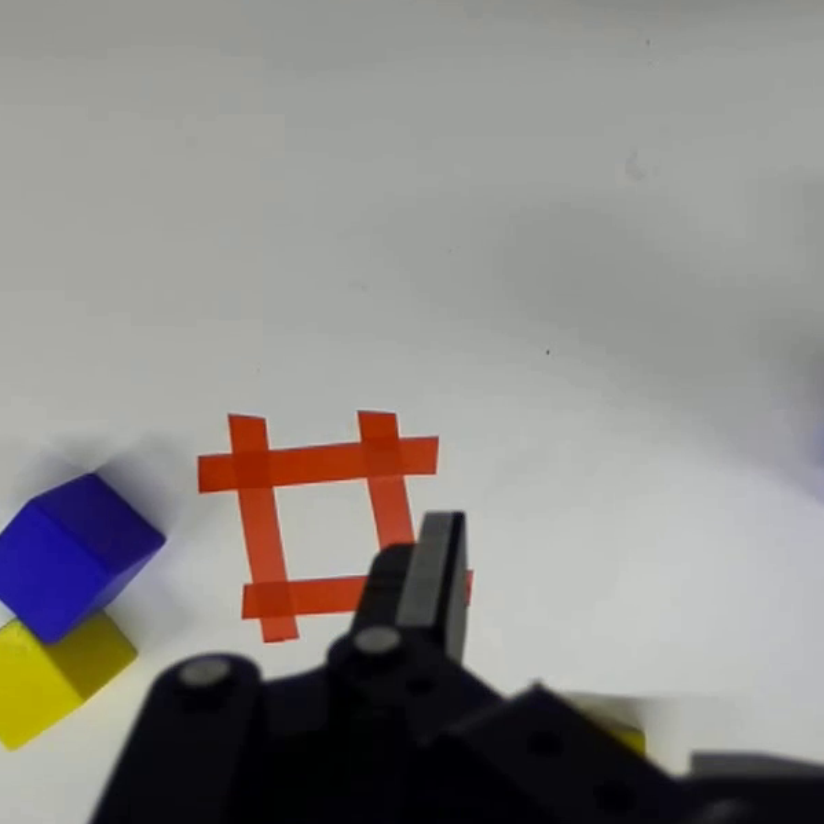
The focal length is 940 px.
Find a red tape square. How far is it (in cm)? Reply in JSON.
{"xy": [262, 531], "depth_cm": 45.7}
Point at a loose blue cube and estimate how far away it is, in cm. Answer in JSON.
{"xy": [62, 564], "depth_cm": 41.6}
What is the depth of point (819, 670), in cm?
44.4
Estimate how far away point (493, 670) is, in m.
0.46
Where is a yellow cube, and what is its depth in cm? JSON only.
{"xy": [24, 695], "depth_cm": 43.1}
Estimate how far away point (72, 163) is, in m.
0.43
